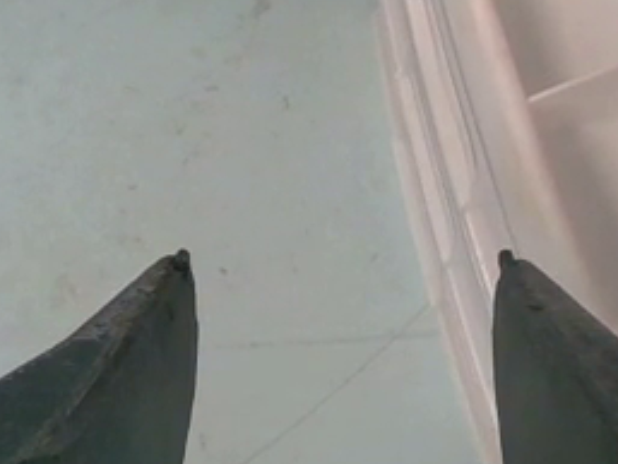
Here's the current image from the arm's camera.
From the camera's point of view, is the spot at pixel (x=434, y=80) or the spot at pixel (x=49, y=270) farther away? spot at pixel (x=49, y=270)
Find the distance between the spot at pixel (x=354, y=61) and the camera. Use mm. Digits only. 515
How far away from the viewer does the spot at pixel (x=446, y=409) sit, in mm? Digits only. 460
Depth reading at the spot at pixel (x=94, y=246), in mm? Digits only. 490
The spot at pixel (x=66, y=126) is how far from the camera, in mm? Digits only. 509
From where this photo was taken, how far away is the spot at pixel (x=390, y=397), in mm? Digits only. 462
